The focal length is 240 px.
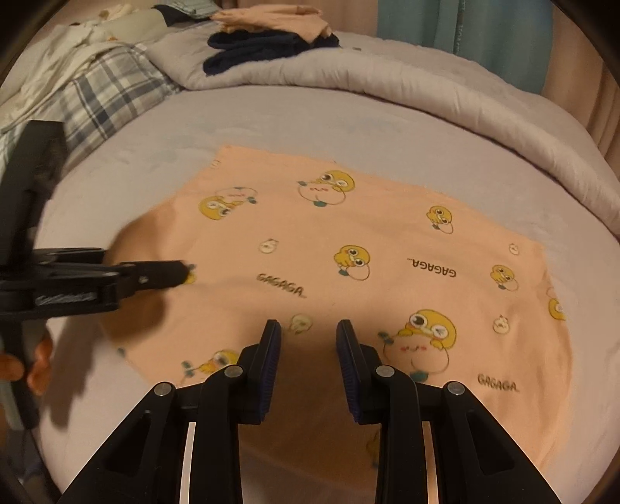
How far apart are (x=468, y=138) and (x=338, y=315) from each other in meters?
0.35

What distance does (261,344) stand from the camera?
0.09m

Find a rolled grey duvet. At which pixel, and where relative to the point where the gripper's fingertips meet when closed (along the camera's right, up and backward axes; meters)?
[426,93], offset (0.187, 0.312, -0.144)

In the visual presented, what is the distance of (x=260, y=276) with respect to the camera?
13.9 centimetres

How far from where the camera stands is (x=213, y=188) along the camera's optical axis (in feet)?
0.61

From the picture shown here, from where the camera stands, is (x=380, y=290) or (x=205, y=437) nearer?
(x=205, y=437)

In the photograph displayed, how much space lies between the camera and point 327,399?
10.4cm

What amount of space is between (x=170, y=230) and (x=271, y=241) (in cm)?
8.1

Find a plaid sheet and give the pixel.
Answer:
(105, 93)

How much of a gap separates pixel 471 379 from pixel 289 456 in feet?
0.35

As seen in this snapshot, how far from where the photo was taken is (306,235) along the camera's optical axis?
15.5 cm

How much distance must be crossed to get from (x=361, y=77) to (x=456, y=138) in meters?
0.20

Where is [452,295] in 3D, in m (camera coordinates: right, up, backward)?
(0.089, -0.019, -0.128)

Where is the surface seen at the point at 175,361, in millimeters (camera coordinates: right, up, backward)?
(-78, -56, -113)

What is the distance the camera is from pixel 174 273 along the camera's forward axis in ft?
0.42

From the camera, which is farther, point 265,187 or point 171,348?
point 265,187

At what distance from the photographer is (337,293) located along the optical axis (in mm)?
129

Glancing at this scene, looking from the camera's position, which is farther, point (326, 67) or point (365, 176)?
point (326, 67)

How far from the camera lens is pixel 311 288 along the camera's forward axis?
0.429 ft
